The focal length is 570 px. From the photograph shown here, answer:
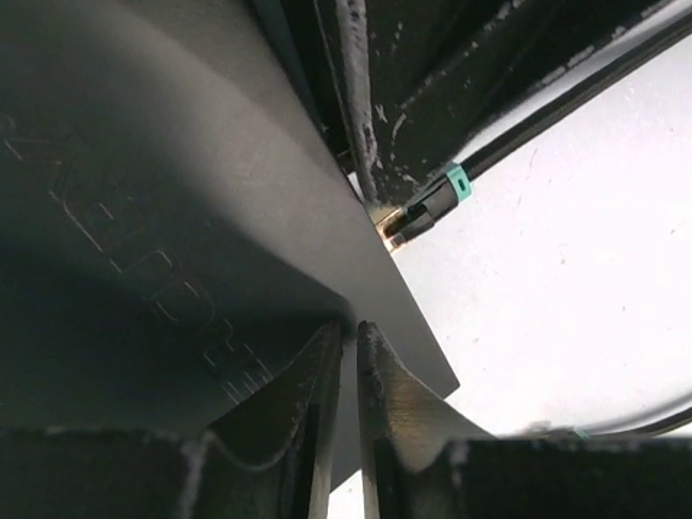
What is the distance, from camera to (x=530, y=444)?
0.110ft

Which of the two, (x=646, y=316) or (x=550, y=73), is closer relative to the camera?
(x=550, y=73)

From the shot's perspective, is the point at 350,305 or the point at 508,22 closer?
the point at 508,22

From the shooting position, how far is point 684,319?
0.889 feet

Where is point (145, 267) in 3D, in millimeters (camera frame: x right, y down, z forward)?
(-48, 2, 135)

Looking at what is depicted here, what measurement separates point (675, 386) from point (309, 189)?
243 millimetres

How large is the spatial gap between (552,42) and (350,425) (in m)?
0.12

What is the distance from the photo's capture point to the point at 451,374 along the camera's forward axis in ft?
0.62

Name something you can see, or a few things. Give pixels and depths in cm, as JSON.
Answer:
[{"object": "box", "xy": [97, 176], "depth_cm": 12.4}]

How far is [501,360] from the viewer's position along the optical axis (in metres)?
0.22

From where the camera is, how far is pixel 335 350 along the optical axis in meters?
0.14

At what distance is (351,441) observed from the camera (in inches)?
7.10

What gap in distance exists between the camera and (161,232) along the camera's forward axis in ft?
0.44

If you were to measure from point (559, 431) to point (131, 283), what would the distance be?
205 millimetres

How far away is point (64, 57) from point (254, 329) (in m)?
0.08

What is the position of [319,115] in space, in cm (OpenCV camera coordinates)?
(-0.7, -3.8, 15.1)

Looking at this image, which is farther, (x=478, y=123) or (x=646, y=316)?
(x=646, y=316)

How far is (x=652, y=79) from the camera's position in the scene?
0.683 feet
